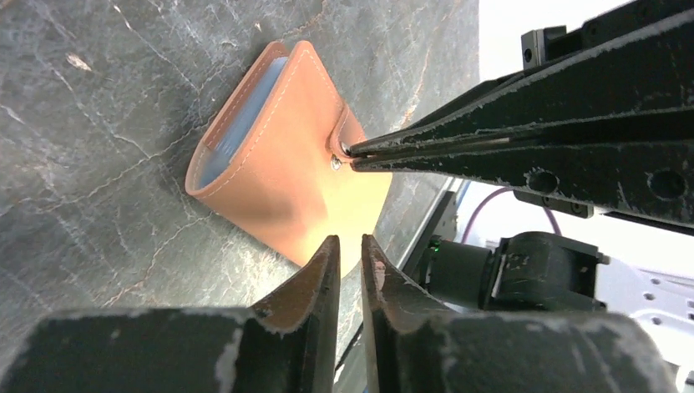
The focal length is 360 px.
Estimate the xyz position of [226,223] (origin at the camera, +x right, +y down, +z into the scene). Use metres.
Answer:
(-0.051, 0.011, 0.153)

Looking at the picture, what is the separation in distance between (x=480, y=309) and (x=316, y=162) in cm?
25.0

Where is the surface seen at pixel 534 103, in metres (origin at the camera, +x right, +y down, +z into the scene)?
(0.059, -0.029, 0.112)

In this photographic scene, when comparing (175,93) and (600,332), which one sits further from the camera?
(175,93)

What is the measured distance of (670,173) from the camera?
0.089m

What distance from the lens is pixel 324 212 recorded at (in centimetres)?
16.3

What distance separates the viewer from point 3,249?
0.093 metres

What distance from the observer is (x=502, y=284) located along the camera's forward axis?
305 millimetres

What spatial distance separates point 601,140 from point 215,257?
5.63 inches

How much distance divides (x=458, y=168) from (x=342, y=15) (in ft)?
0.406

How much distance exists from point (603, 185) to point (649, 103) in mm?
24

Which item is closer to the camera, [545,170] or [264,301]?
[264,301]

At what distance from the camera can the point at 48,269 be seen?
0.101 metres

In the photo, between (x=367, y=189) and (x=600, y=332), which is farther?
(x=367, y=189)

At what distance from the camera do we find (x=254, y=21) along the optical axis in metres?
0.151

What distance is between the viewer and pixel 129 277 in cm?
12.1

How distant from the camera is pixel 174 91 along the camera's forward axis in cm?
12.5

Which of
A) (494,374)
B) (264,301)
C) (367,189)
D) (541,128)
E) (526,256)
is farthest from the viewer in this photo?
(526,256)

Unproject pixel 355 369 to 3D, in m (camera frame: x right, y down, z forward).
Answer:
(0.006, 0.134, 0.279)

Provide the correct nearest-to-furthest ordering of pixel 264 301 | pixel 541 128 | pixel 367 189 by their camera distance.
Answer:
pixel 264 301
pixel 541 128
pixel 367 189

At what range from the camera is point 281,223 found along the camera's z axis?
0.143m

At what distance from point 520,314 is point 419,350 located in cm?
1.1

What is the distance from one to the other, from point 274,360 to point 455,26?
0.412 metres
